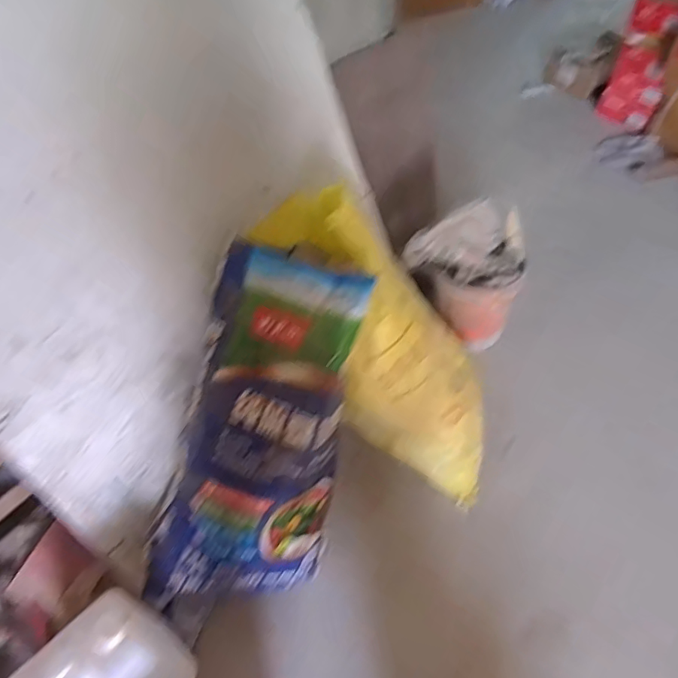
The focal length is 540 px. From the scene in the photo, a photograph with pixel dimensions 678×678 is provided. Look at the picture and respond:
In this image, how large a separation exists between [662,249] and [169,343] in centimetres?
217.9

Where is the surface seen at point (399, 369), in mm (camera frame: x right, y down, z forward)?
(150, 76, 1342)

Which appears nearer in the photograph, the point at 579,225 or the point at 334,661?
the point at 334,661

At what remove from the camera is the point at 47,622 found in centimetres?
147.3

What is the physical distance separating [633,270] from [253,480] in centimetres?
209.1

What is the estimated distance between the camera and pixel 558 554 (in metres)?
1.622

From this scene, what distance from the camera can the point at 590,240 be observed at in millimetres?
2540

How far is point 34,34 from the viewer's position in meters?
1.288

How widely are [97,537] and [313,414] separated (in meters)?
0.690

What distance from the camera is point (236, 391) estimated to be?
1.206 metres

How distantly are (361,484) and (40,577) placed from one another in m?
0.953

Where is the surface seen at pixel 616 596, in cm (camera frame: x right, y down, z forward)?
(78.4, 72.7, 152.5)

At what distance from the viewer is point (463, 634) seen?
1522 millimetres

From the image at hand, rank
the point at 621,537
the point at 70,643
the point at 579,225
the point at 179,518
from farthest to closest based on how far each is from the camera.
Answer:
the point at 579,225
the point at 621,537
the point at 179,518
the point at 70,643

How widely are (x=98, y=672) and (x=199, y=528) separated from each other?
12.81 inches

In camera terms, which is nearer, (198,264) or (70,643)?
(70,643)

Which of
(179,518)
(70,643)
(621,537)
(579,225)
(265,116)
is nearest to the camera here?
(70,643)

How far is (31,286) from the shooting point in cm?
115.1

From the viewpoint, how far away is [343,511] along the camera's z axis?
1.711 meters

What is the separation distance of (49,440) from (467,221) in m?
1.323

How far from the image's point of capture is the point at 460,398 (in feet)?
4.787

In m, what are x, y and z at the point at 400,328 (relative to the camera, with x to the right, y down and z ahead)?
(0.149, -0.025, 1.315)

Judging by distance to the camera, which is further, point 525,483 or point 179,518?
point 525,483
